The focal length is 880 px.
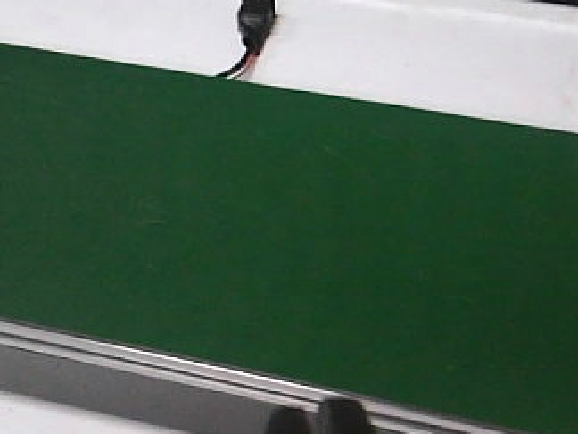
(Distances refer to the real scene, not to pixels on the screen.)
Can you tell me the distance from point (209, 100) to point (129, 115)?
0.038 m

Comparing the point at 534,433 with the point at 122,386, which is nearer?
the point at 534,433

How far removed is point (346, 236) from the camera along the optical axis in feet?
1.194

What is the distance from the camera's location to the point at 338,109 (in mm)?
406

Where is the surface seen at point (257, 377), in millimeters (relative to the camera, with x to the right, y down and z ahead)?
(-12, 60, 330)

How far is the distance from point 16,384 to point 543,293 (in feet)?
0.764

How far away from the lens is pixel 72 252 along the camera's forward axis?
1.205ft

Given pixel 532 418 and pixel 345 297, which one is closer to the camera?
pixel 532 418

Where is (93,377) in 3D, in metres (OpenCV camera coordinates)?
(-0.081, 0.067, 0.366)

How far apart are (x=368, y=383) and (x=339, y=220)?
7.6 centimetres

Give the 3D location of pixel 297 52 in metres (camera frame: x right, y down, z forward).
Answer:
(0.005, -0.099, 0.533)

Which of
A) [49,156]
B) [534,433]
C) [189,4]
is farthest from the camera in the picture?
[189,4]

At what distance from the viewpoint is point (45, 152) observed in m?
0.402

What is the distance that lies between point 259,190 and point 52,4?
0.879ft

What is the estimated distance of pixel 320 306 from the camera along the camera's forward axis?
0.344 m

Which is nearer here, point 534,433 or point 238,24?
point 534,433

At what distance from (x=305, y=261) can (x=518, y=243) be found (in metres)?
0.087

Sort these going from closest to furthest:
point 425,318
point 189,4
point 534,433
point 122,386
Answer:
point 534,433, point 425,318, point 122,386, point 189,4

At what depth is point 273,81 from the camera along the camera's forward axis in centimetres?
52.0

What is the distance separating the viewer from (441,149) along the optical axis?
0.389 m

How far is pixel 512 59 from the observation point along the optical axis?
519mm

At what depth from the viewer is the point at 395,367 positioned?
1.072 feet

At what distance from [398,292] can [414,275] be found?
1.0cm
